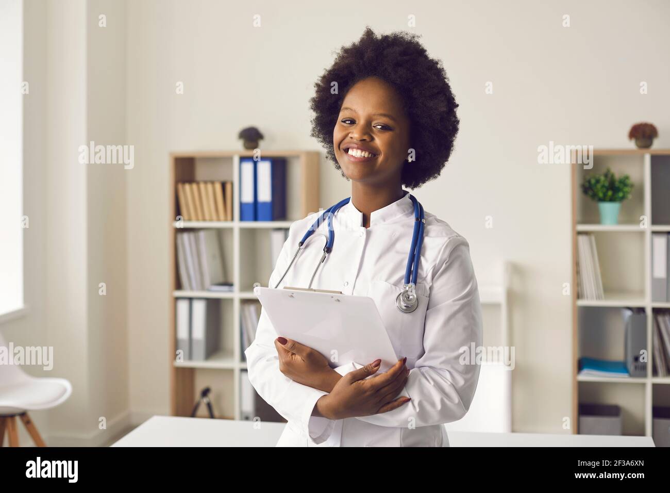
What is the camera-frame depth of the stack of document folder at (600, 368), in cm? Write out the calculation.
Edges: (578, 365), (627, 370)
Real size parallel to the image plane ≈ 26.0 cm
Size in pixels = √((627 − 578)² + (370 − 365)²) = 49 px
Focal length ≈ 590 px
Depth = focal length × real size ÷ size in pixels = 590 × 26.0 ÷ 49 = 313.1 cm
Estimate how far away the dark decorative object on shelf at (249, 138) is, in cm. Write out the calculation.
Edges: (237, 137), (264, 137)
Real size parallel to the image plane ≈ 14.7 cm
Size in pixels = 264 − 237 = 27 px
Depth = focal length × real size ÷ size in pixels = 590 × 14.7 ÷ 27 = 321.2 cm
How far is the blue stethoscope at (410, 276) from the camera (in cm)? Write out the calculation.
Edges: (276, 282), (417, 282)
Real size parallel to the image plane ≈ 25.2 cm
Size in pixels = 417 − 276 = 141 px
Depth = focal length × real size ÷ size in pixels = 590 × 25.2 ÷ 141 = 105.4 cm
